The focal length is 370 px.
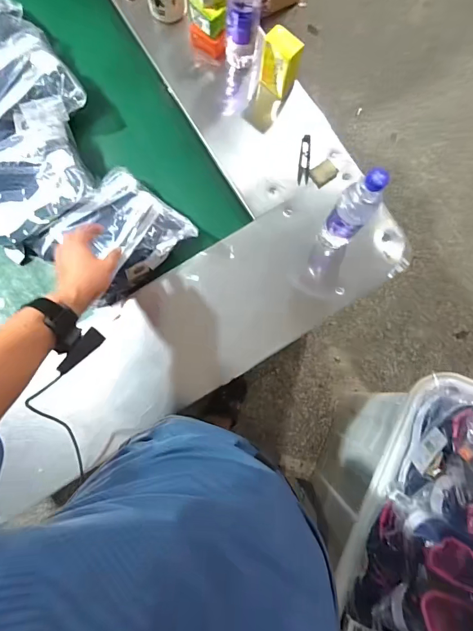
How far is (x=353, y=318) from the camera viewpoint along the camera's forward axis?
4.653 ft

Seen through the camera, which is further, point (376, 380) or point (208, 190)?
point (376, 380)

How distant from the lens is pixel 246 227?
2.450 ft

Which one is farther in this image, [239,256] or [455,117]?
[455,117]

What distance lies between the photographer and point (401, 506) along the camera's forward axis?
65.6 centimetres

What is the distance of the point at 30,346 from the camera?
0.428 metres

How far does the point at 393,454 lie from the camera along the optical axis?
2.478 feet

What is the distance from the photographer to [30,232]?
0.697 meters

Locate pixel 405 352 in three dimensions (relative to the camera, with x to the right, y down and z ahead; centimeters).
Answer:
(66.1, 14.7, 145.4)

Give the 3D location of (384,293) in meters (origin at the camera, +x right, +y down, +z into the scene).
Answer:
(0.570, -0.084, 1.430)

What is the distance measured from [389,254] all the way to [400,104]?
45.71 inches

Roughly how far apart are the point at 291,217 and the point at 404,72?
141.2cm

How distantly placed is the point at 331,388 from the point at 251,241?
33.49 inches

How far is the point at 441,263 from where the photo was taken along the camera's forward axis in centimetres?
145.8

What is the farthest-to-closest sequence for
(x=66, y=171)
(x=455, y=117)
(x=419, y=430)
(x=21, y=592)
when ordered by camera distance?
(x=455, y=117)
(x=419, y=430)
(x=66, y=171)
(x=21, y=592)

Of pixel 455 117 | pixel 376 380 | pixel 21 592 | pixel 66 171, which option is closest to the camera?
pixel 21 592

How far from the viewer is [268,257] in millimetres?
741

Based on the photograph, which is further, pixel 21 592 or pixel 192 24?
pixel 192 24

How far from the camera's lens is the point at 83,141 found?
784 millimetres

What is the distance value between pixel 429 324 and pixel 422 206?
1.507ft

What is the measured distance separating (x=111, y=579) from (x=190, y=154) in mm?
755

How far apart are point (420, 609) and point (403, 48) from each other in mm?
2034

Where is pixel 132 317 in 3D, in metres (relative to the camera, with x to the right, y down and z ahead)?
(-0.201, 0.004, 0.713)
